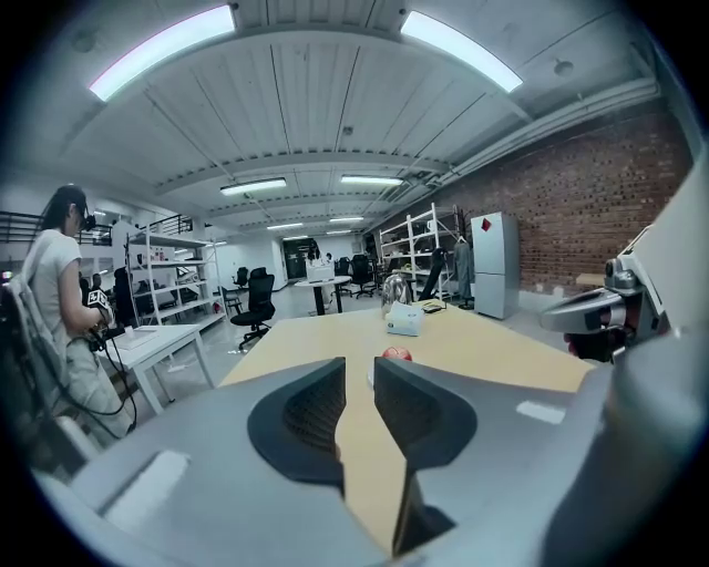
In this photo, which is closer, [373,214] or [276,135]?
[276,135]

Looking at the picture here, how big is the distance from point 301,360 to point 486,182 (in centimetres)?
362.4

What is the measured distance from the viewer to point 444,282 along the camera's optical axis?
313.1 centimetres

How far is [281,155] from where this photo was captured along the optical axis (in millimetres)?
2168

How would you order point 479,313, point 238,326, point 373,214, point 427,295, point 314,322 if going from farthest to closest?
point 373,214 → point 238,326 → point 479,313 → point 427,295 → point 314,322

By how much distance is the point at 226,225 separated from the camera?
14.188ft

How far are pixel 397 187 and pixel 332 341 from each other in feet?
13.645

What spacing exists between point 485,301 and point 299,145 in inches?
145.63

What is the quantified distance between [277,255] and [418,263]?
14.084 feet

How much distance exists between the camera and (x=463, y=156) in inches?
99.47

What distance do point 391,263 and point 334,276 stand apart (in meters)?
2.060

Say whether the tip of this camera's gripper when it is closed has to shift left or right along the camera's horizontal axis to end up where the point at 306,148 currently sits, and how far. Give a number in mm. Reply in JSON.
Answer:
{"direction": "left", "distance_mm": 809}

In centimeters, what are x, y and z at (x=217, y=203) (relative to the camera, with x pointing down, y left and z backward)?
(-184.1, 339.9, -315.4)

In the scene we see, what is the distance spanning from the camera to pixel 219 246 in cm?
457.1

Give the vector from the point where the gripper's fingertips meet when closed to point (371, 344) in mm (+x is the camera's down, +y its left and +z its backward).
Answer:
(189, -44, -472)

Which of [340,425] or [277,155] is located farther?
[277,155]

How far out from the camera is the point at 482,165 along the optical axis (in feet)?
7.025

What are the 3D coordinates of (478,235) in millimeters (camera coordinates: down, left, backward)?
(-657, -1820, -2165)

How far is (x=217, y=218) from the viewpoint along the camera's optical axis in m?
3.696

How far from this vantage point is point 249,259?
189.26 inches

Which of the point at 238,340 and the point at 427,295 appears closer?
the point at 427,295

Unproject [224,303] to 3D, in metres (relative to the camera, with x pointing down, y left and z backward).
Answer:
(0.623, 3.268, -3.444)

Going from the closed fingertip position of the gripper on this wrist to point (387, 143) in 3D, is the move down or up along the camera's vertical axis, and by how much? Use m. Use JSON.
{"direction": "up", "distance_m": 2.246}

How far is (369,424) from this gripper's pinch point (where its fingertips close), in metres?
0.277

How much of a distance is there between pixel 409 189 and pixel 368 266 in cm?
224.1

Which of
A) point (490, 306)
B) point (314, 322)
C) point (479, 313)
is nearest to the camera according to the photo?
point (314, 322)

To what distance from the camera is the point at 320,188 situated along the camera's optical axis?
373.6cm
